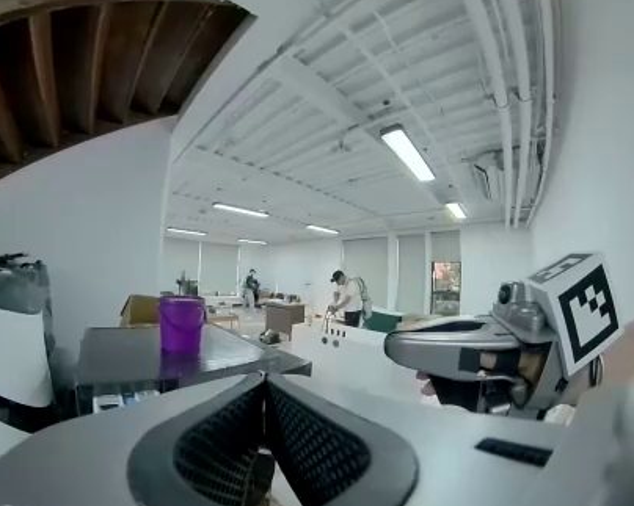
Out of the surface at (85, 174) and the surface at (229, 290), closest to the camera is the surface at (85, 174).
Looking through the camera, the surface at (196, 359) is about 0.61 metres away.
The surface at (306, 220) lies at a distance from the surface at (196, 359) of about 5.19 metres.
